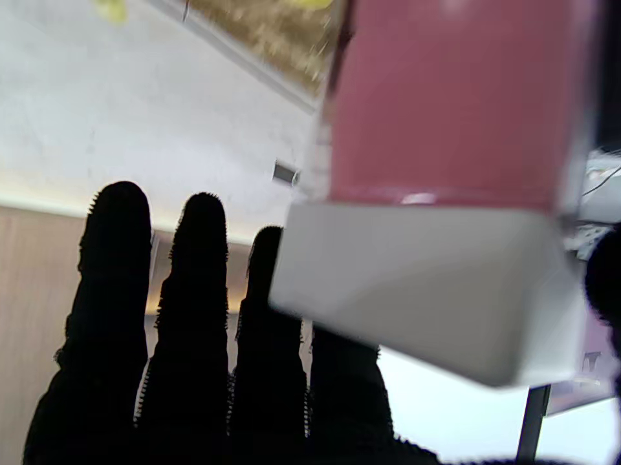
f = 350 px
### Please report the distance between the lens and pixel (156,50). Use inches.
Around 18.8 inches.

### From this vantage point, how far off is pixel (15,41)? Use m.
Around 0.336 meters.

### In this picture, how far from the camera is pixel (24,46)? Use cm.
Around 34.2 centimeters.

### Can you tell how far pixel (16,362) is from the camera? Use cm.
Around 34.8 centimeters.

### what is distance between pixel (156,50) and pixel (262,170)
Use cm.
Around 24.5 centimeters.

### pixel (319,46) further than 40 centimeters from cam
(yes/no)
Yes.

